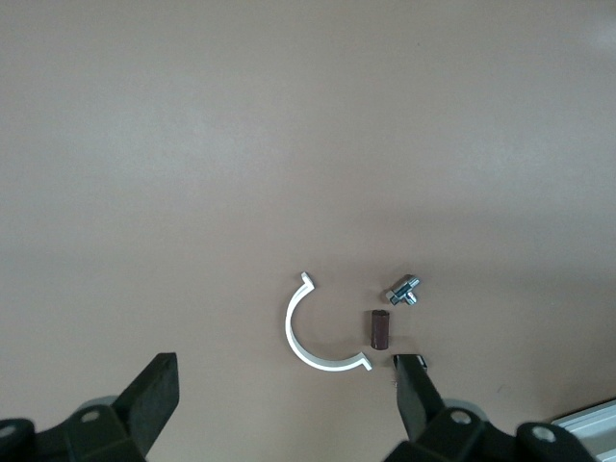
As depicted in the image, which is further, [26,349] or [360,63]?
[26,349]

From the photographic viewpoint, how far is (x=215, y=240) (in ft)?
2.02

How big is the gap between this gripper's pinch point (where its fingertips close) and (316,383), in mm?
529

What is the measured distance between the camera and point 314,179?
0.60m

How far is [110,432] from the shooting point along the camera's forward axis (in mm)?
105

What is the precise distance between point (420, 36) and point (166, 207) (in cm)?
48.2

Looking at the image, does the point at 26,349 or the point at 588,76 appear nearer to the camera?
the point at 588,76

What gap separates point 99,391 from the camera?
0.65 m

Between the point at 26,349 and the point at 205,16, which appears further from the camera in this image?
the point at 26,349

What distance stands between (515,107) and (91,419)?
0.67 meters

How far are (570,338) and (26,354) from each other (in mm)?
948

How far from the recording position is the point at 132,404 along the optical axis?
11.5 cm

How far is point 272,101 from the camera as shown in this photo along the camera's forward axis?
58.3cm

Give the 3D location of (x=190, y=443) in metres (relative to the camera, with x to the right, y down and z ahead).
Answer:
(-0.219, 0.376, 0.669)

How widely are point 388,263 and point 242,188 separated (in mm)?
271

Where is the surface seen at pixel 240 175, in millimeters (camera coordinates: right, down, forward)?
(-114, -95, 599)

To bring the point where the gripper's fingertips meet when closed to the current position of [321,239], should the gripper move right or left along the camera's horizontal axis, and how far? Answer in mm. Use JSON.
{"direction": "right", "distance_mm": 28}

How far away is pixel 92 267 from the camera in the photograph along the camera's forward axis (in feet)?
2.03

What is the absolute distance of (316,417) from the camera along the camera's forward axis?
664 mm

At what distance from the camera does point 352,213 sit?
61.1 centimetres

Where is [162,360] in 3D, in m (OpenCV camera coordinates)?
(-0.061, 0.051, 0.151)

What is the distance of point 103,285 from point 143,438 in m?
0.58

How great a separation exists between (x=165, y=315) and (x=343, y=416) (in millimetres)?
360

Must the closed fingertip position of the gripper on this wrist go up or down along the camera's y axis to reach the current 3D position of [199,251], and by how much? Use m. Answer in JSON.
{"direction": "up", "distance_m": 0.035}

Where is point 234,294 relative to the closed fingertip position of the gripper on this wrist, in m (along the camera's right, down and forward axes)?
(-0.119, 0.037, 0.464)
